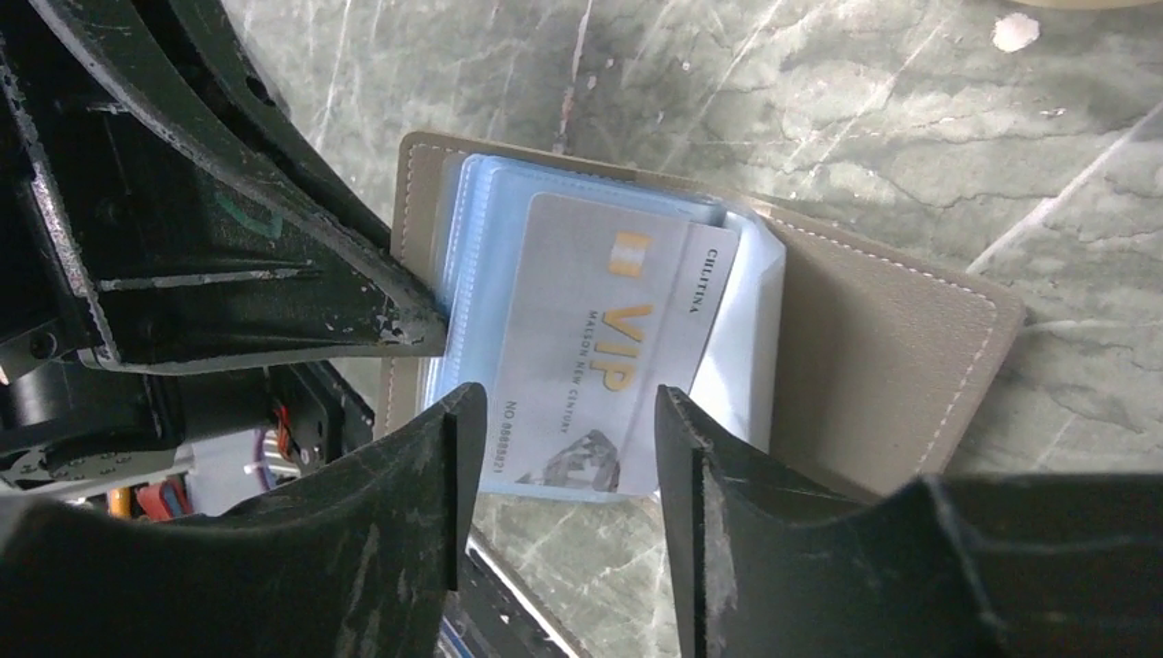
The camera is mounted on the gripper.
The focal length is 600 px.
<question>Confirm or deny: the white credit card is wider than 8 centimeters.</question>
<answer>no</answer>
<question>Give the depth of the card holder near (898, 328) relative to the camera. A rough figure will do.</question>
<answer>Close to 13 centimeters.</answer>
